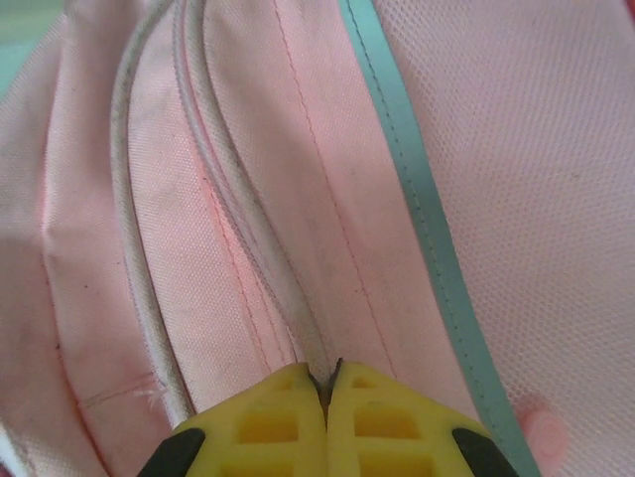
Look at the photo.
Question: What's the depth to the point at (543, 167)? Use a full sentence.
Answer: From where the picture was taken, the point at (543, 167) is about 0.119 m away.

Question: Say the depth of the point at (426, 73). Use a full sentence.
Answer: The photo places the point at (426, 73) at a depth of 0.117 m.

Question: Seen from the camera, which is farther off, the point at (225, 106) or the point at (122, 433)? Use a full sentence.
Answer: Looking at the point at (225, 106) and the point at (122, 433), the one further back is the point at (122, 433).

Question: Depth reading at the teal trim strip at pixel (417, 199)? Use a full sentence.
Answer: The depth of the teal trim strip at pixel (417, 199) is 0.116 m.

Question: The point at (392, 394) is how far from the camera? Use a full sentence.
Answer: The point at (392, 394) sits 0.081 m from the camera.

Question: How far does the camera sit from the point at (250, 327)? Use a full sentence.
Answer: The estimated depth of the point at (250, 327) from the camera is 0.118 m.

